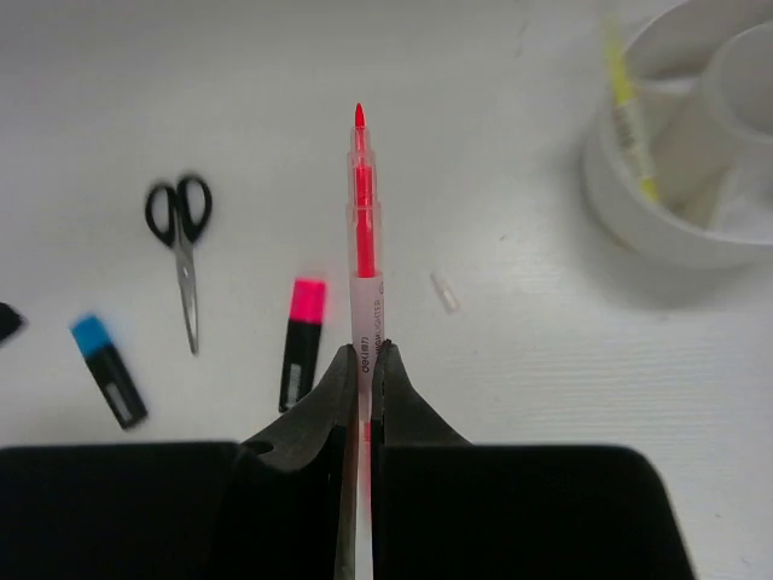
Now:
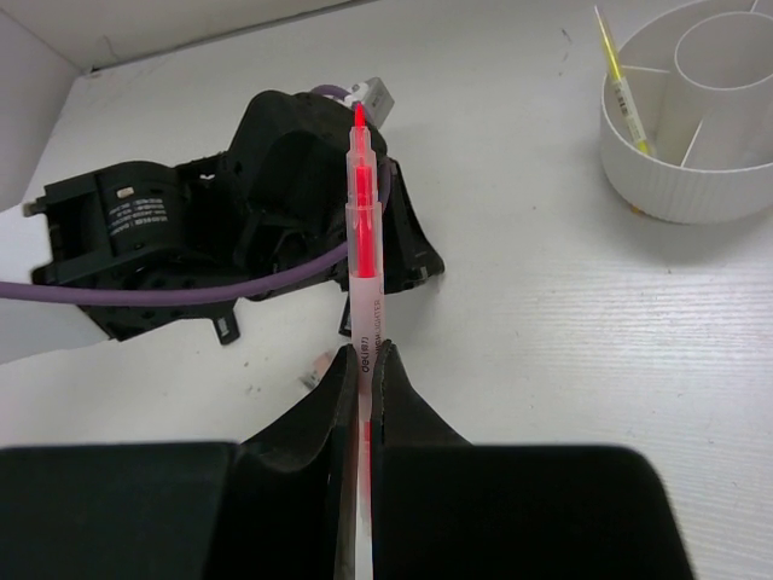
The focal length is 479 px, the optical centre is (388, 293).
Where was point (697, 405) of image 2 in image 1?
[699, 473]
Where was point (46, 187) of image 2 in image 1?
moved
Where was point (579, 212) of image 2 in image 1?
[556, 242]
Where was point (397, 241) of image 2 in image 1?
hidden
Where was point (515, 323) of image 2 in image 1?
[492, 385]
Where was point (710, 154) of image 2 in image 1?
[734, 203]
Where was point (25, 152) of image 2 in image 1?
out of view
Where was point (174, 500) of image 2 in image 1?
on the gripper
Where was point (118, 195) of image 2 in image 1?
moved
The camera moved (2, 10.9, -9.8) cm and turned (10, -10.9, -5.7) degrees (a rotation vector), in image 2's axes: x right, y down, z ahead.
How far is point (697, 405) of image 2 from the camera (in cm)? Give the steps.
Same point in image 1: (699, 473)
Lens distortion: small
Without the rotation = (699, 473) rotated by (-10, 10.9, 5.7) degrees = (862, 664)
Shift in y = 664 - 405 = 259 px
Pixels from centre = 664 - 293 = 371 px
Depth = (focal length × move down - pixels from centre × move ahead) / shift = (479 × 10.9 - 371 × (-9.8)) / 259 = (5221.1 - (-3635.8)) / 259 = 8856.9 / 259 = 34.2 cm
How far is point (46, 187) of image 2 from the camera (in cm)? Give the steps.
Same point in image 1: it moved, so can't triangulate
Estimated depth ≈ 23.4 cm
